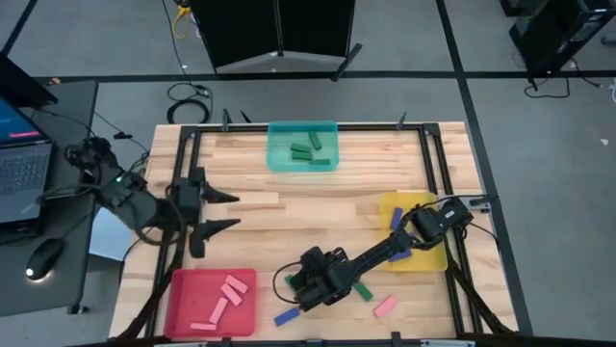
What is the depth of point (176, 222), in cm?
60.9
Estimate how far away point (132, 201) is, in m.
0.52
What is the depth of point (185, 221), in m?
0.60
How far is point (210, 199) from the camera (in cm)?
66.8
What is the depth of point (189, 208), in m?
0.57
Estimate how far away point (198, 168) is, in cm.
65.7
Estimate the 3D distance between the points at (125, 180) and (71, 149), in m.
0.20
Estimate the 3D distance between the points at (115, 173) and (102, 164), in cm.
6.1
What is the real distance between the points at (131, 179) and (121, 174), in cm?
2.1
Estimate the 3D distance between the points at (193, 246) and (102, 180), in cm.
23.1
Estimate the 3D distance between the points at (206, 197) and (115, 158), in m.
0.32
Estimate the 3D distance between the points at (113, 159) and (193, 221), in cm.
34.8
